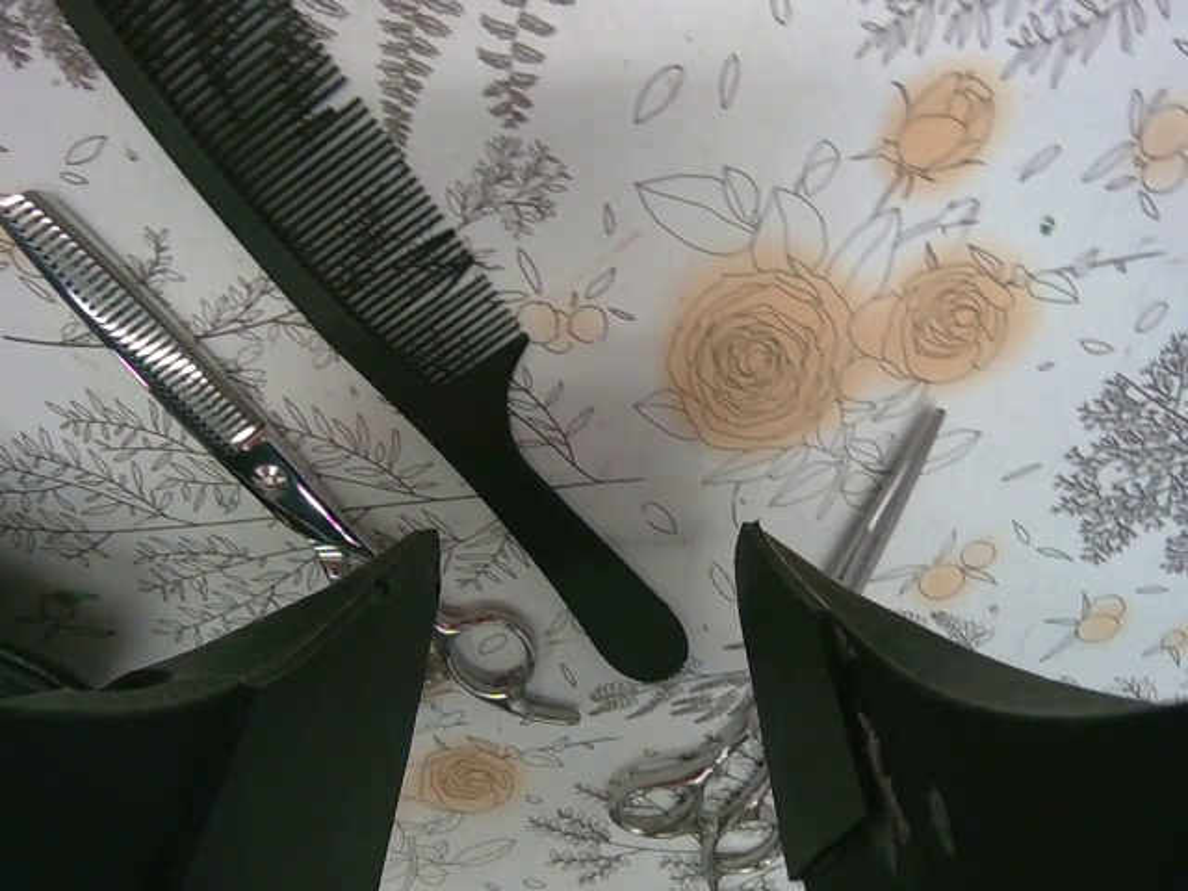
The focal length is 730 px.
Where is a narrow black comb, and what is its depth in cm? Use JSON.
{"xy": [232, 82], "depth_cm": 13.2}
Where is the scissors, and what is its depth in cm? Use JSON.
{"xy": [80, 268], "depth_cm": 14.1}
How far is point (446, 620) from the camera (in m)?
0.181
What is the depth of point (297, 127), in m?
0.136
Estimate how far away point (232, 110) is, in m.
0.134
